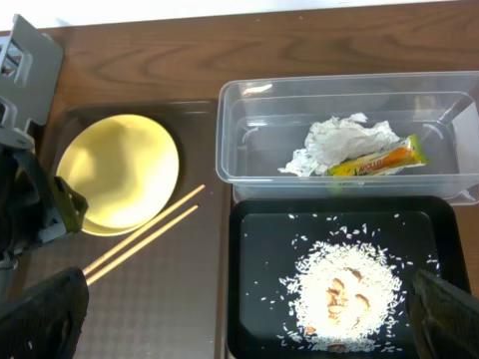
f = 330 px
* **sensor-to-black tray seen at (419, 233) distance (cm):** 40.9
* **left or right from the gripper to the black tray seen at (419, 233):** right
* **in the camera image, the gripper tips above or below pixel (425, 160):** below
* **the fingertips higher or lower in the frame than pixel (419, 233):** lower
